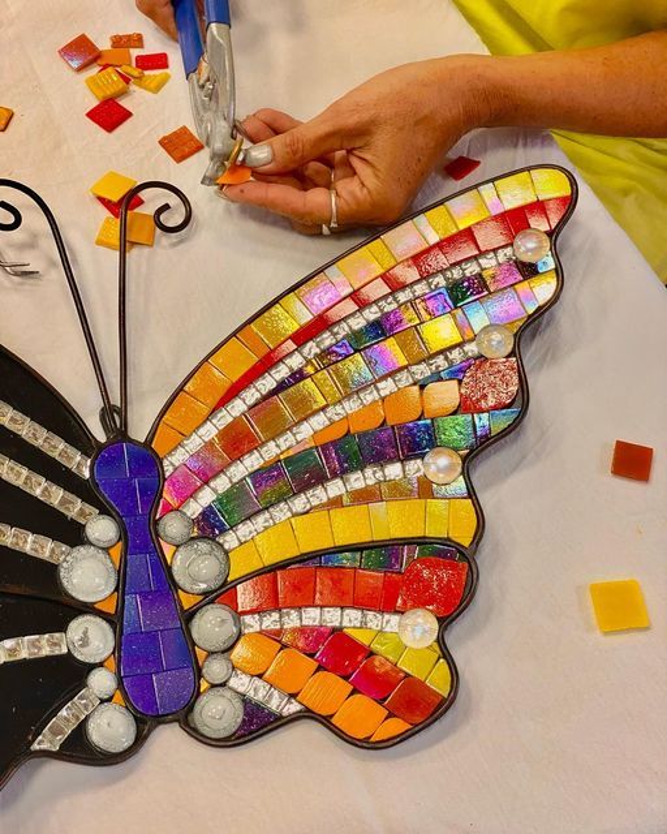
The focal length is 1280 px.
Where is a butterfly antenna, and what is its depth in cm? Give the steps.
Pixel: (124, 274)
Edges: (121, 433), (158, 180)
Apparent size = sqrt((158 - 121)^2 + (433 - 180)^2) = 256 px
Actual size: about 16.1 cm
Depth = focal length * actual size / apparent size = 1280 * 16.1 / 256 = 80.5 cm
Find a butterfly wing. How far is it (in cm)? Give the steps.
Pixel: (357, 464)
Edges: (248, 738), (467, 190)
Apparent size = sqrt((467 - 248)^2 + (738 - 190)^2) = 590 px
Actual size: about 33.2 cm
Depth = focal length * actual size / apparent size = 1280 * 33.2 / 590 = 72.0 cm
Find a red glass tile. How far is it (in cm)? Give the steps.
Pixel: (433, 585)
Edges: (399, 597), (467, 574)
Apparent size = sqrt((467 - 399)^2 + (597 - 574)^2) = 72 px
Actual size: about 3.9 cm
Depth = focal length * actual size / apparent size = 1280 * 3.9 / 72 = 69.3 cm
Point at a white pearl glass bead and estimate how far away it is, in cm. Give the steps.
Pixel: (199, 566)
Edges: (176, 580), (224, 551)
Apparent size = sqrt((224 - 176)^2 + (580 - 551)^2) = 56 px
Actual size: about 3.1 cm
Depth = focal length * actual size / apparent size = 1280 * 3.1 / 56 = 70.9 cm
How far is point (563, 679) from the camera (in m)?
0.714
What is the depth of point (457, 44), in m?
0.896
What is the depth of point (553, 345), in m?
0.791
